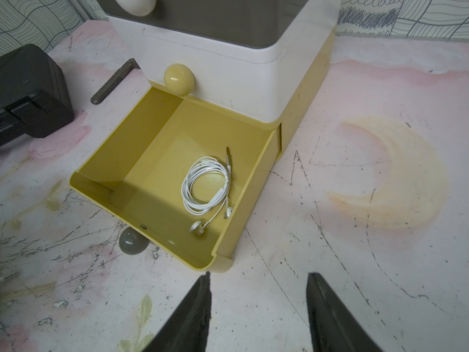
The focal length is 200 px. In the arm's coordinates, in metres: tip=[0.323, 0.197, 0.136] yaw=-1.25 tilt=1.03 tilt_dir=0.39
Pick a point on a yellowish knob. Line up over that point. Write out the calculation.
Yellowish knob: pixel (178, 76)
Where the gripper would land: (271, 295)
Offset right in the image ≈ -0.078 m
Offset up in the image ≈ 0.164 m
Image right, in the arm's axes = (cos(yaw), sin(yaw)) = (cos(-1.25), sin(-1.25)) = (0.315, -0.949)
Image up, in the arm's axes = (-sin(yaw), cos(yaw)) = (0.949, 0.315)
Move = offset right × image right + offset up × image up = -0.078 × (0.315, -0.949) + 0.164 × (0.949, 0.315) = (0.131, 0.126) m
Target = tip + move = (0.323, 0.197) + (0.131, 0.126) = (0.454, 0.323) m
Distance to move = √(0.131² + 0.126²) = 0.182 m
Lined up before the move (within 0.02 m)? 0.182 ≥ 0.02, so no
